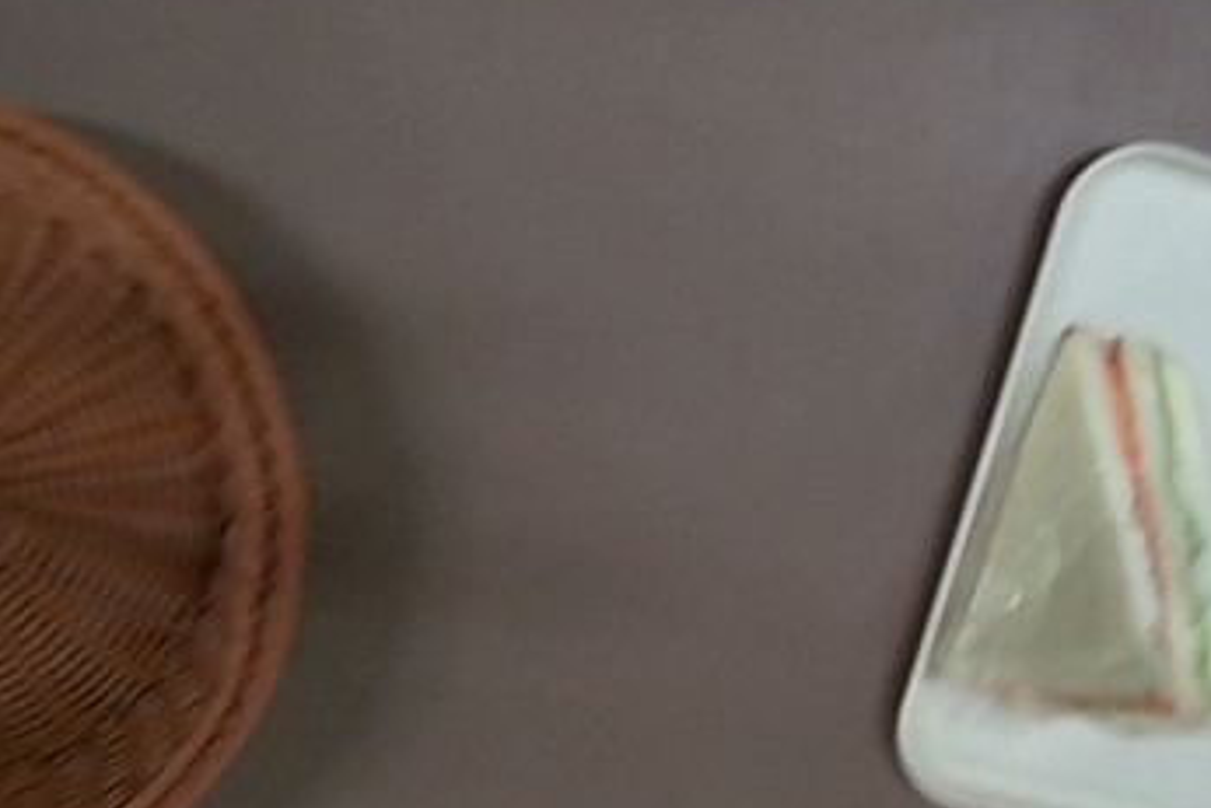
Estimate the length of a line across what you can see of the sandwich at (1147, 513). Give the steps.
Physical size ≈ 12.9 cm
Edge pixels: (1070, 714), (1190, 405)
Apparent size = sqrt((1190 - 1070)^2 + (714 - 405)^2) = 331 px
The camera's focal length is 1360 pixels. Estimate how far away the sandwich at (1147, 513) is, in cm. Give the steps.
Distance from the camera = focal length * physical size / apparent size = 1360 * 12.9 / 331 = 53.0 cm
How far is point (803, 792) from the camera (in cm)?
52.7
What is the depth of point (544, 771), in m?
0.519
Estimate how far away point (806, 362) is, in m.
0.510
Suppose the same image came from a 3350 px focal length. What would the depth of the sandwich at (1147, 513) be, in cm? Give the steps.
Distance from the camera = focal length * physical size / apparent size = 3350 * 12.9 / 331 = 130.6 cm
